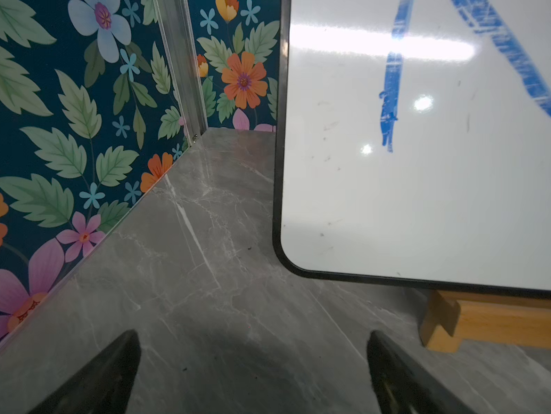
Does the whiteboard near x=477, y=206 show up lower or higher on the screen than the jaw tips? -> The whiteboard near x=477, y=206 is higher in the picture.
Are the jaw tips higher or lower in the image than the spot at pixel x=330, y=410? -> In the image, the jaw tips appear higher than the spot at pixel x=330, y=410.
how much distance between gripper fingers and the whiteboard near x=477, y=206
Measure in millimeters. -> I'd put it at 134 mm.
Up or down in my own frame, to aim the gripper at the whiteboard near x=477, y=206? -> Move up.
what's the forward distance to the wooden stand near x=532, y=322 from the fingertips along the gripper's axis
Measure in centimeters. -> Approx. 1.9 cm.
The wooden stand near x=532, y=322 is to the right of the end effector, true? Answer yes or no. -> Yes.
